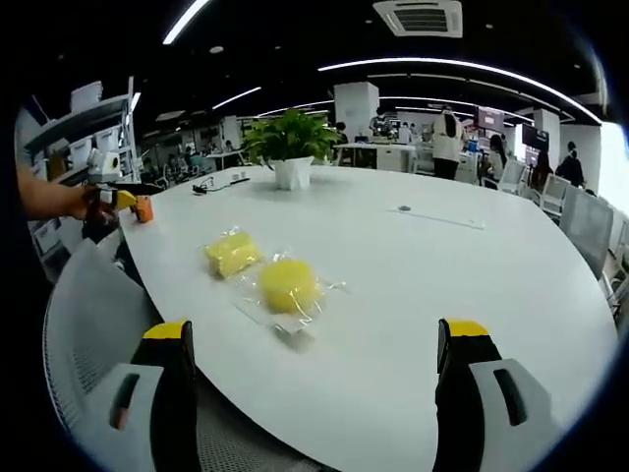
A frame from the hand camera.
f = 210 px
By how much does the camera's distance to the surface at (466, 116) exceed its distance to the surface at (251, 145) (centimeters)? 360
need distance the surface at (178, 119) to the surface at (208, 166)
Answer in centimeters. 200
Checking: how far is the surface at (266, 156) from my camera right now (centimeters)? 77
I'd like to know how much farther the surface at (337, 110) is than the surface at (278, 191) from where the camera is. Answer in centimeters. 435
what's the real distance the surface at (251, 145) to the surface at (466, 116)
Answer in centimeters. 684
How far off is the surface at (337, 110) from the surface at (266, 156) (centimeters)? 549
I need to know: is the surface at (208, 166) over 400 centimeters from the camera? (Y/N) Y.
